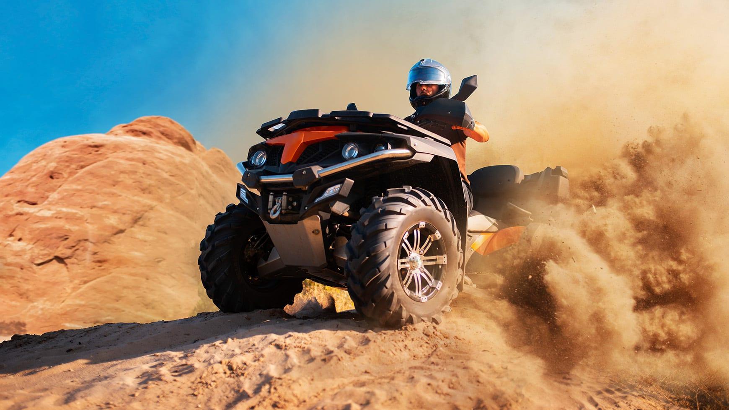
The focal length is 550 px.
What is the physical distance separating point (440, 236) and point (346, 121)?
1156 millimetres

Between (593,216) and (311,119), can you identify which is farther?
(593,216)

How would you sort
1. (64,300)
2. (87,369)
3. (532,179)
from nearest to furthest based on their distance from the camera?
(87,369) < (532,179) < (64,300)

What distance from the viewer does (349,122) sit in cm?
426

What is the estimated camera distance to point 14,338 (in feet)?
20.0

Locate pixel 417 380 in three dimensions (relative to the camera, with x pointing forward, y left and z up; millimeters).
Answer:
(3076, -296, -979)

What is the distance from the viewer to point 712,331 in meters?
4.56

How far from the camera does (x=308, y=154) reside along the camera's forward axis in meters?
4.32

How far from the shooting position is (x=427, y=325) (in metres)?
4.02

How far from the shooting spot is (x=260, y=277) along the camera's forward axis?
17.5 ft

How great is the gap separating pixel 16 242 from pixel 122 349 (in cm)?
1249

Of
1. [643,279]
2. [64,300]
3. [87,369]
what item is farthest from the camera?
[64,300]

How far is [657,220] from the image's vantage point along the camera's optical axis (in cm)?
573

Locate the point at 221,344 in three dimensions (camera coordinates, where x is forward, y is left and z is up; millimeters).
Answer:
(3746, 970, -948)

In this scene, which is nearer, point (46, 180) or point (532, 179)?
point (532, 179)

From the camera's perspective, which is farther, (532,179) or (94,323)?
(94,323)

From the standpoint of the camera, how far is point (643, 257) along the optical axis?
5.36 meters

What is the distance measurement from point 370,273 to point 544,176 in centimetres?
313

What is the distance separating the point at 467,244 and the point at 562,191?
1.66 m

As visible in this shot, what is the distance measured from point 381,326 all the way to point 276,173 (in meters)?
1.45

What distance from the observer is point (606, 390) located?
336 cm

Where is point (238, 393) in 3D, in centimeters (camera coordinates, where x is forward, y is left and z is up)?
(305, 70, -104)

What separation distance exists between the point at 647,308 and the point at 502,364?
2.11 meters
